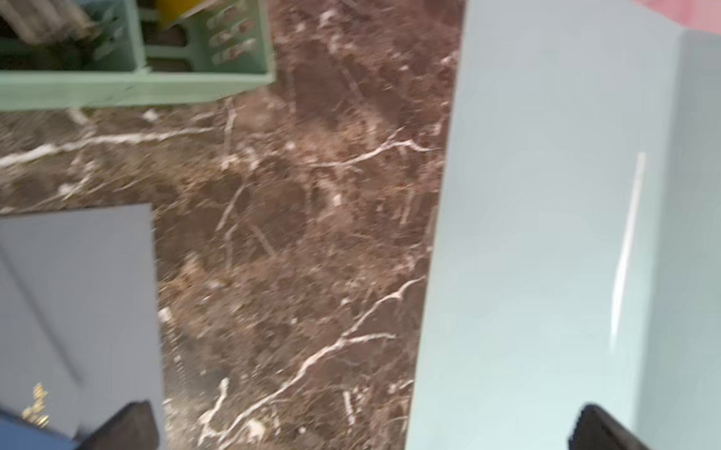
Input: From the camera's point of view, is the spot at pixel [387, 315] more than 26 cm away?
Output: Yes.
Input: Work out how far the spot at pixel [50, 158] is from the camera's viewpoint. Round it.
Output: 26 cm.
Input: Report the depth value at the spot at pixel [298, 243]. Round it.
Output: 41 cm.
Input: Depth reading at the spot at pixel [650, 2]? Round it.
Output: 54 cm.
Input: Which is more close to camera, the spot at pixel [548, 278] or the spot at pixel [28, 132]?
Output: The spot at pixel [548, 278].
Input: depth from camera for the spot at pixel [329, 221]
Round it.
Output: 43 cm.
